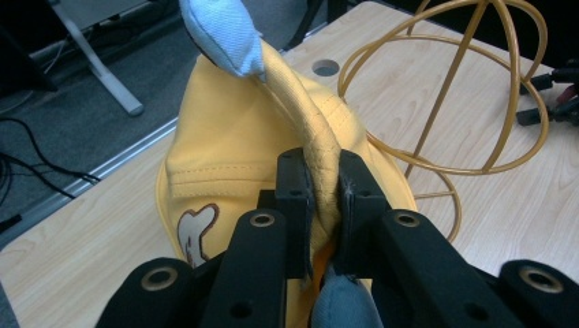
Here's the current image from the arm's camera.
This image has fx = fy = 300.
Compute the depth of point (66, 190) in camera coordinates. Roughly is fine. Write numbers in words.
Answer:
four feet
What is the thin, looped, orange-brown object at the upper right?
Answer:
It looks like a coiled cable or cord.
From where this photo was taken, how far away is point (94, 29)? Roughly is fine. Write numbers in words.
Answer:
six feet
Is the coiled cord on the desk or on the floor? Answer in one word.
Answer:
Desk
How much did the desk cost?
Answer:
Can't tell from the photo.
